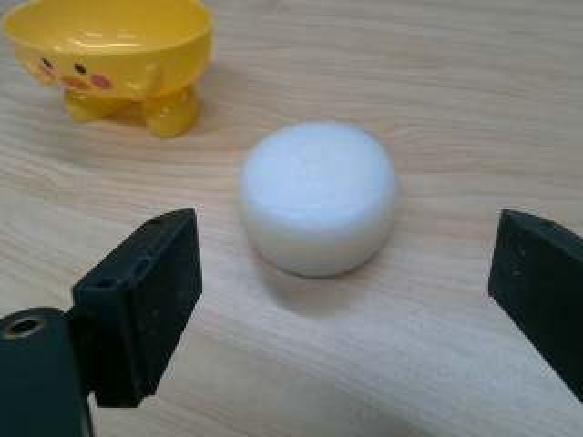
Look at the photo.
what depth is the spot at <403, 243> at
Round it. 18 cm
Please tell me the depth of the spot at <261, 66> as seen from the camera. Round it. 28 cm
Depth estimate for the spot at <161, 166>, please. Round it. 22 cm
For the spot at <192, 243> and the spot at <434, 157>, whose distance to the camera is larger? The spot at <434, 157>
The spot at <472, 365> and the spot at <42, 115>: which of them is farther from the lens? The spot at <42, 115>
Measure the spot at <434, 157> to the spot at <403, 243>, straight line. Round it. 6 cm
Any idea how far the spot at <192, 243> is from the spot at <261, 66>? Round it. 22 cm
